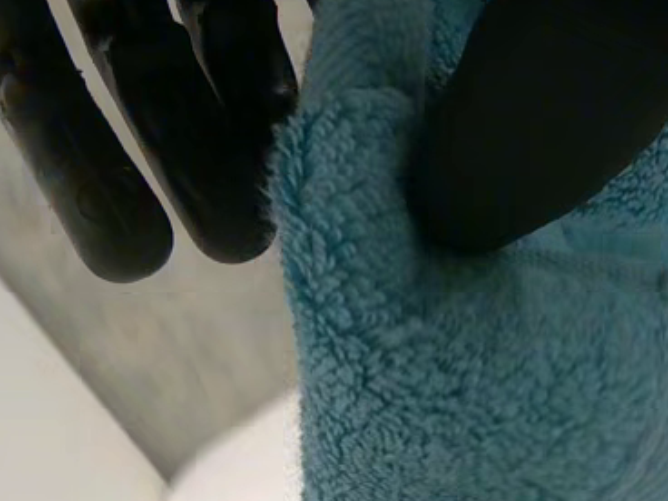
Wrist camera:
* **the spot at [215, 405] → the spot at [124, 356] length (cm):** 10.1
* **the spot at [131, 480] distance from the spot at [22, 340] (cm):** 15.8
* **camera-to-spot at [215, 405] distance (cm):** 70.2
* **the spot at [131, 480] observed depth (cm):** 63.2
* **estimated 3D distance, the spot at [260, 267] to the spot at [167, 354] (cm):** 12.5
